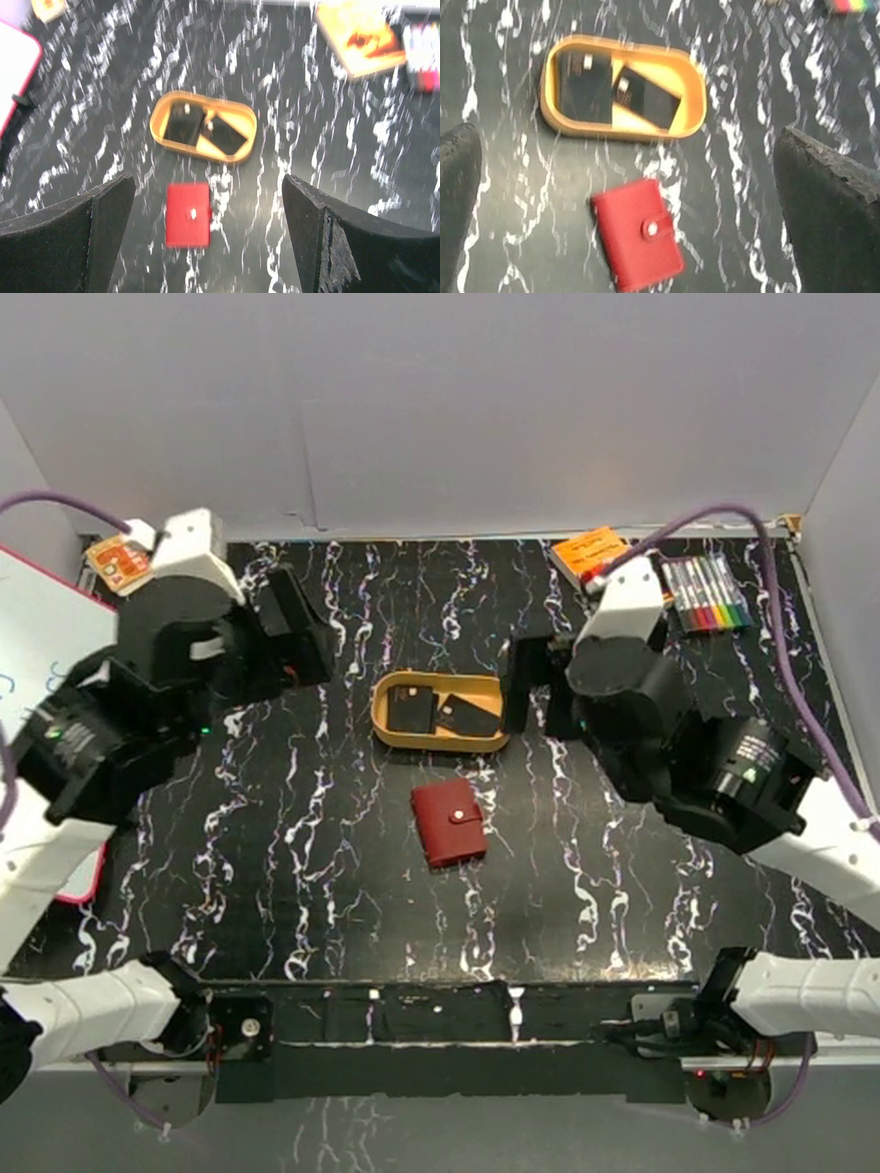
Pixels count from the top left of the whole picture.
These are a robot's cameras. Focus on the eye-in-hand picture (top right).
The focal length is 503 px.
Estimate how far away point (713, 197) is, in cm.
60.0
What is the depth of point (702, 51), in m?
0.67
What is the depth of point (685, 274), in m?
0.56
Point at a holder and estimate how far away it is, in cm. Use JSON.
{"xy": [637, 234], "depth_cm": 52.8}
